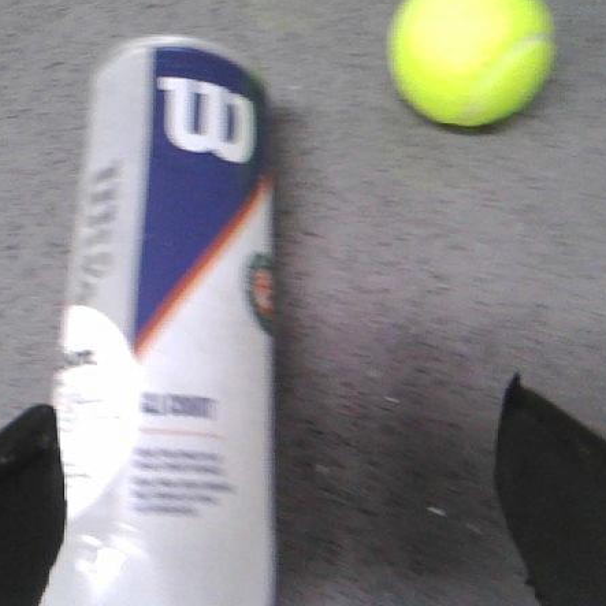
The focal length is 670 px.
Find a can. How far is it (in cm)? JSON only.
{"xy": [178, 346], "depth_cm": 21.5}
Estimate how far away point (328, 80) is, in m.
0.344
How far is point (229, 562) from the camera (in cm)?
20.2
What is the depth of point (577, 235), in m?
0.308
